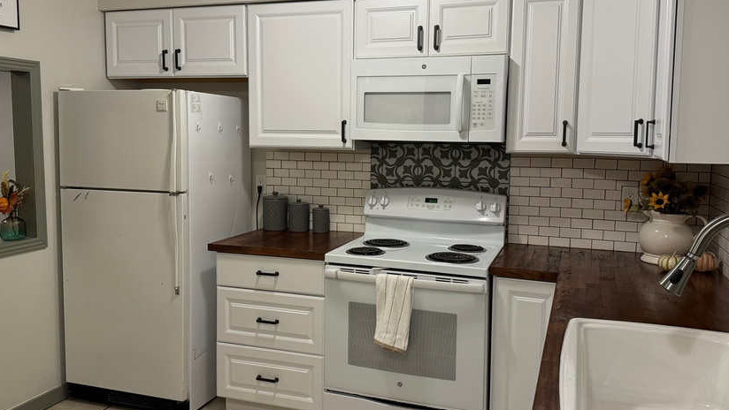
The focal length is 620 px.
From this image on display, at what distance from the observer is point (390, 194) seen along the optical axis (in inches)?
132

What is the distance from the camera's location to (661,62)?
7.13 feet

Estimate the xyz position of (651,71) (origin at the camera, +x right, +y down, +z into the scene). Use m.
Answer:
(1.08, -0.51, 2.33)

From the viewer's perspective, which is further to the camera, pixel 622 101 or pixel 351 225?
pixel 351 225

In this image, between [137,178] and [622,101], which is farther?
[137,178]

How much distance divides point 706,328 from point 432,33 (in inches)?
69.6

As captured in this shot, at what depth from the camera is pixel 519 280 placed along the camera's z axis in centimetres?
267

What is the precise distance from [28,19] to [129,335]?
1674mm

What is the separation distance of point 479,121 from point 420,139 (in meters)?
0.29

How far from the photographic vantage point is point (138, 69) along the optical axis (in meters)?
3.47

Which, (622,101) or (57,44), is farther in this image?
(57,44)

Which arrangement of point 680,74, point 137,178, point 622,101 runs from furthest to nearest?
point 137,178
point 622,101
point 680,74

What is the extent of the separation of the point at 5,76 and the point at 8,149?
0.45 metres

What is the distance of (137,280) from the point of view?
3.17 metres

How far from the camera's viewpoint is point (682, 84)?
2022 millimetres

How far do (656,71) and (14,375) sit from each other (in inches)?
127

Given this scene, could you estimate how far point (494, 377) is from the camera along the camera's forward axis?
276 centimetres

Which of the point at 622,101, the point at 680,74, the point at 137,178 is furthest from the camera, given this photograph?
the point at 137,178

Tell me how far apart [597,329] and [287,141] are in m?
1.94

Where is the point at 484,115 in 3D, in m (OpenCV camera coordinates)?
(0.55, -0.41, 2.85)

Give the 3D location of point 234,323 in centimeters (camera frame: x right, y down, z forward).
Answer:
(-67, 61, 318)

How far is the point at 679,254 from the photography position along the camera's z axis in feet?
8.88

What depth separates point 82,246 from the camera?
3244mm
